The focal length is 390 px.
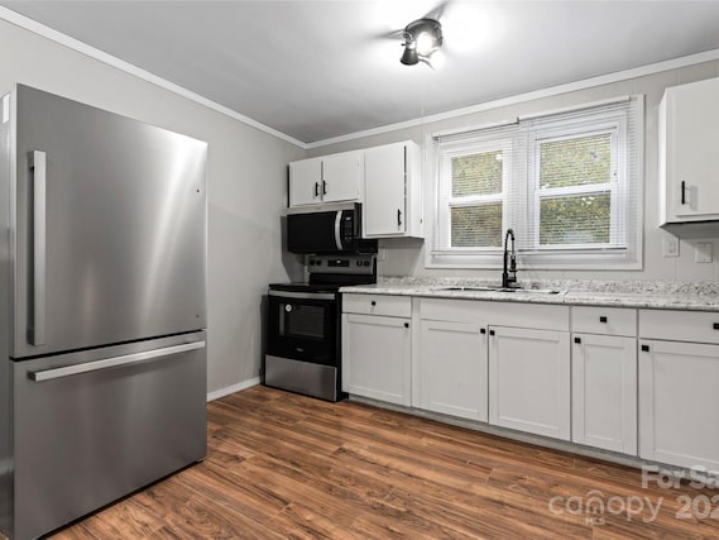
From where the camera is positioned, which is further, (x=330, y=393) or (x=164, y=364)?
(x=330, y=393)

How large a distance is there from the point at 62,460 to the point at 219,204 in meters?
2.04

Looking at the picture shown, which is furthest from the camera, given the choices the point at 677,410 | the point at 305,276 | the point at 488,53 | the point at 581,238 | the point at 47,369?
the point at 305,276

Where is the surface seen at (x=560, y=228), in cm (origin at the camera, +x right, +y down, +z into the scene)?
(150, -31, 285)

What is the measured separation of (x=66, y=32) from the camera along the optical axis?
220cm

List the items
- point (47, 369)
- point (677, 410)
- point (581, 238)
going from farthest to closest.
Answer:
point (581, 238) → point (677, 410) → point (47, 369)

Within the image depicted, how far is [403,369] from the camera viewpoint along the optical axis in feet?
9.30

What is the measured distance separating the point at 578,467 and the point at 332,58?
278 centimetres

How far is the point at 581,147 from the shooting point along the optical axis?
277cm

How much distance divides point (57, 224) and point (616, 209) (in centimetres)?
318

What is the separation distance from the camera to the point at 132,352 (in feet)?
6.00

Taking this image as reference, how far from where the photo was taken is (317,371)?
3188mm

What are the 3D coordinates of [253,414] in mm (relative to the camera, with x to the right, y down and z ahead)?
(-775, 1054, 2854)

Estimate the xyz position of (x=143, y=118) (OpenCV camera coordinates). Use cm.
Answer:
(-146, -103, 265)

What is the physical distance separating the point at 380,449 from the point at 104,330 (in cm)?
160

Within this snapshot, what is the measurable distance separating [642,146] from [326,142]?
8.82 feet

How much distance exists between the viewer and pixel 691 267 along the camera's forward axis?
7.76ft

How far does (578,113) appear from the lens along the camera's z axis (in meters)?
2.75

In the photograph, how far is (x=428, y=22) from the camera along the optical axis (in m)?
2.02

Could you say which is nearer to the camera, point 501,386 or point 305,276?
point 501,386

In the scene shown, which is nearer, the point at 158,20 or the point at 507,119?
the point at 158,20

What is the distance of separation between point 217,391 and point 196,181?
5.99 ft

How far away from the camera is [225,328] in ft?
10.6
